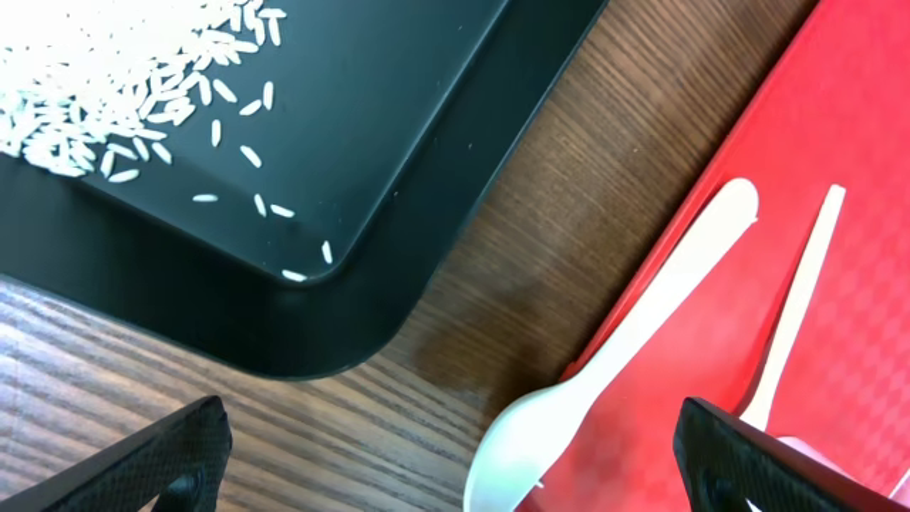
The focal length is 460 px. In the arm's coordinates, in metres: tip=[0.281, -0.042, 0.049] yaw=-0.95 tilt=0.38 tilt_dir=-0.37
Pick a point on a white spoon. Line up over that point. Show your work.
White spoon: pixel (529, 435)
Spot straight below the gripper: (393, 313)
Offset right in the image ≈ 0.038 m
Offset up in the image ≈ -0.036 m
Image right, in the arm's axes = (cos(yaw), sin(yaw)) = (cos(-0.95), sin(-0.95)) = (0.582, -0.813)
Image up, in the arm's axes = (-sin(yaw), cos(yaw)) = (0.813, 0.582)
Move = offset right × image right + offset up × image up = 0.038 × (0.582, -0.813) + (-0.036) × (0.813, 0.582) = (-0.007, -0.052) m
New position = tip + move = (0.281, -0.042) + (-0.007, -0.052) = (0.274, -0.094) m
Distance to move = √((-0.007)² + (-0.052)²) = 0.052 m
Already lined up (within 0.02 m)? 0.052 ≥ 0.02, so no
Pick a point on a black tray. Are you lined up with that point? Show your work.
Black tray: pixel (95, 251)
Spot straight below the gripper: (393, 313)
Offset right in the image ≈ -0.072 m
Offset up in the image ≈ 0.032 m
Image right, in the arm's axes = (cos(yaw), sin(yaw)) = (cos(-0.95), sin(-0.95)) = (0.582, -0.813)
Image up, in the arm's axes = (-sin(yaw), cos(yaw)) = (0.813, 0.582)
Move = offset right × image right + offset up × image up = -0.072 × (0.582, -0.813) + 0.032 × (0.813, 0.582) = (-0.016, 0.077) m
New position = tip + move = (0.281, -0.042) + (-0.016, 0.077) = (0.265, 0.035) m
Distance to move = √((-0.016)² + 0.077²) = 0.079 m
Lined up (within 0.02 m)? 0.079 ≥ 0.02, so no
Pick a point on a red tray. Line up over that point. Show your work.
Red tray: pixel (819, 135)
Spot straight below the gripper: (393, 313)
Offset right in the image ≈ 0.177 m
Offset up in the image ≈ 0.060 m
Image right, in the arm's axes = (cos(yaw), sin(yaw)) = (cos(-0.95), sin(-0.95)) = (0.582, -0.813)
Image up, in the arm's axes = (-sin(yaw), cos(yaw)) = (0.813, 0.582)
Move = offset right × image right + offset up × image up = 0.177 × (0.582, -0.813) + 0.060 × (0.813, 0.582) = (0.152, -0.109) m
New position = tip + move = (0.281, -0.042) + (0.152, -0.109) = (0.433, -0.151) m
Distance to move = √(0.152² + (-0.109)²) = 0.187 m
Already lined up (within 0.02 m)? 0.187 ≥ 0.02, so no
